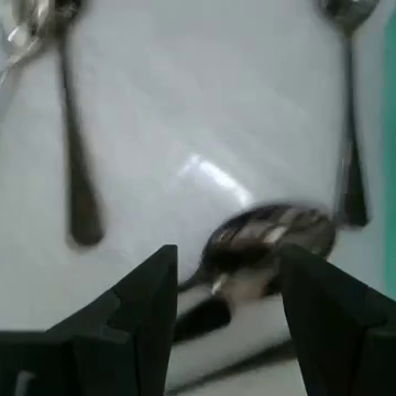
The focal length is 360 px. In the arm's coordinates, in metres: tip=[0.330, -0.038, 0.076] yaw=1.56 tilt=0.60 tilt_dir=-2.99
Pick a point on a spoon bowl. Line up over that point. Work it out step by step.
Spoon bowl: at (268, 237)
Spot straight below the gripper: (226, 268)
Gap right in the image ≈ 0.019 m
Gap up in the image ≈ 0.013 m
Image right, in the arm's axes = (cos(yaw), sin(yaw)) = (cos(1.56), sin(1.56)) = (0.011, 1.000)
Image up, in the arm's axes = (-sin(yaw), cos(yaw)) = (-1.000, 0.011)
Move = gap right × image right + gap up × image up = 0.019 × (0.011, 1.000) + 0.013 × (-1.000, 0.011) = (-0.013, 0.019) m
New position = tip + move = (0.330, -0.038) + (-0.013, 0.019) = (0.317, -0.019) m
Length of the move = √((-0.013)² + 0.019²) = 0.023 m
Lined up before the move (within 0.02 m)? 0.023 ≥ 0.02, so no
